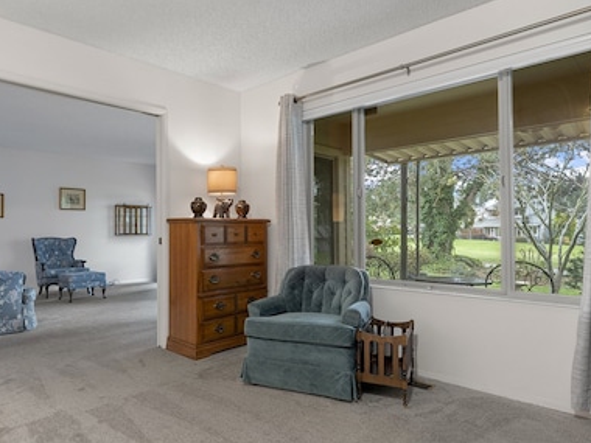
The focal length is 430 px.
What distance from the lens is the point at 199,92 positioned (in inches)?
165

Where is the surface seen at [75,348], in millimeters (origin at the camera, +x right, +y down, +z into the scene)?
(-1990, 1148, 3715)

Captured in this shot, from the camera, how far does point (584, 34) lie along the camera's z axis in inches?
104

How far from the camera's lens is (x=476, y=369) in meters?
2.98

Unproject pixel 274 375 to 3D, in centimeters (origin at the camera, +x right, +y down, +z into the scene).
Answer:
(-15, 102, 285)

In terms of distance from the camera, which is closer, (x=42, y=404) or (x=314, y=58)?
(x=42, y=404)

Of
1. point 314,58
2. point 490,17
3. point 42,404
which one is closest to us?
point 42,404

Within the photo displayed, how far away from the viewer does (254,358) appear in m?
2.91

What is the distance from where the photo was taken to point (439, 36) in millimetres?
3200

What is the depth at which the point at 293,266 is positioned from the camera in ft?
12.5

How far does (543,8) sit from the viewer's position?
2.77 m

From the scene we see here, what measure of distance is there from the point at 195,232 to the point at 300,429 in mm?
1860

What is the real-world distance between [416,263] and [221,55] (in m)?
2.33

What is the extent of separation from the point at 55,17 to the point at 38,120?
2.91 metres

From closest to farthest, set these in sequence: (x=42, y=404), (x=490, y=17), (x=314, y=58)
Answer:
(x=42, y=404), (x=490, y=17), (x=314, y=58)

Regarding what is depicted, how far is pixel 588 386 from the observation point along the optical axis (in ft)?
8.07

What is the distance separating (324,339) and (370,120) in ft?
6.35

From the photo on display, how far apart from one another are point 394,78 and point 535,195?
4.31ft

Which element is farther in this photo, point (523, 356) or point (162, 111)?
point (162, 111)

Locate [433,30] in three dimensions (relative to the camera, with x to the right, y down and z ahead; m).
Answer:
(0.97, -1.37, 3.23)

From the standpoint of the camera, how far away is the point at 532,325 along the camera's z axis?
2782mm

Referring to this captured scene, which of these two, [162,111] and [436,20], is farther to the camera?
[162,111]

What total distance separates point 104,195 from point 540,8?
25.0 ft
